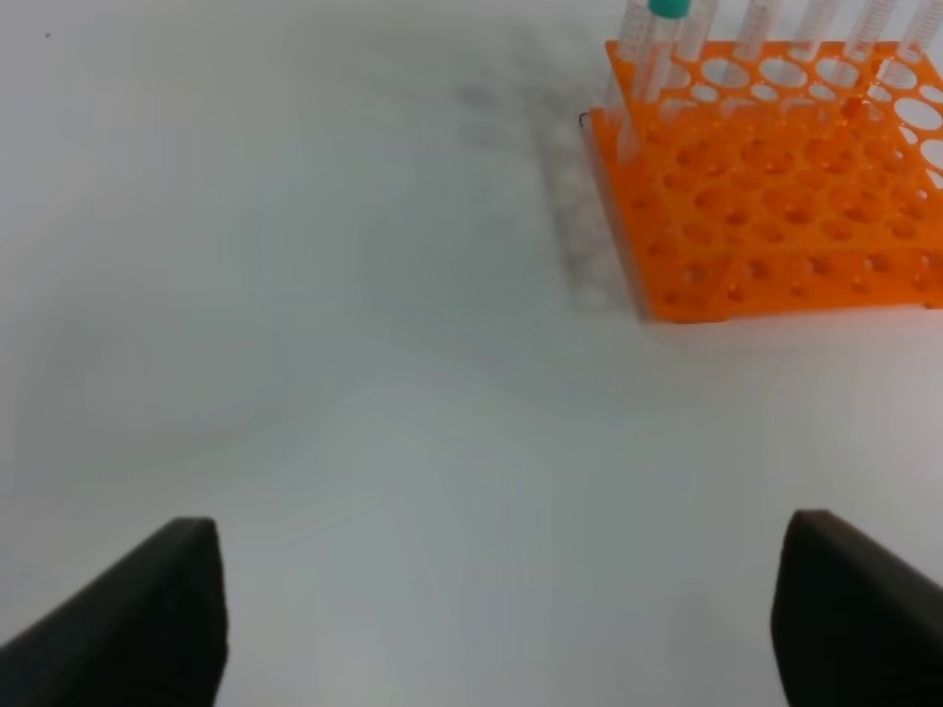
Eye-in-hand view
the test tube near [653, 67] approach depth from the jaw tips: 362 mm.
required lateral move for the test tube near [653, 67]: Right.
